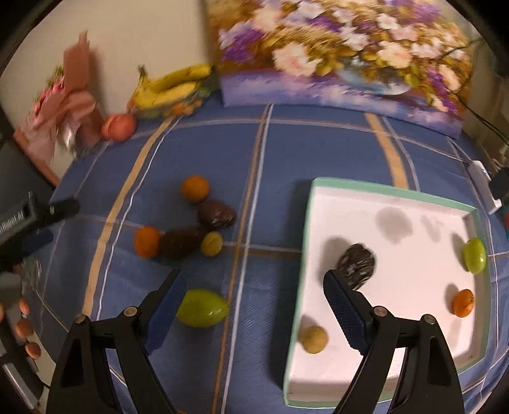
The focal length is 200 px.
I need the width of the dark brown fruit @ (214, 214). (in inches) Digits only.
1.7
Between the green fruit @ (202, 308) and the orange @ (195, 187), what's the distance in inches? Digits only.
5.6
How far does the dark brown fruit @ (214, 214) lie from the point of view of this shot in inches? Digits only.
8.3
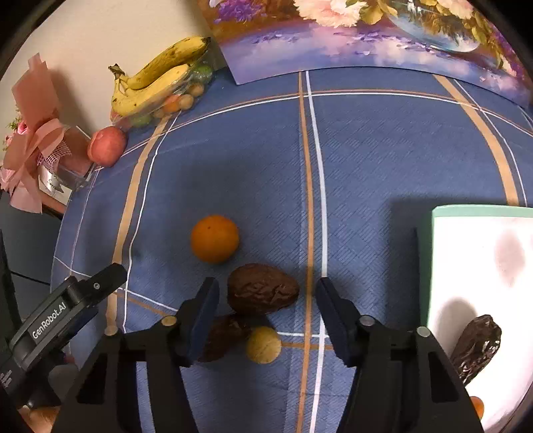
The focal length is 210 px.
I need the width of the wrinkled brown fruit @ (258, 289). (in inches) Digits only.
1.2
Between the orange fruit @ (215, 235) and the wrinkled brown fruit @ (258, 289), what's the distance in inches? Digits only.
1.9
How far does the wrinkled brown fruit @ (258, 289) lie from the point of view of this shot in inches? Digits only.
4.5
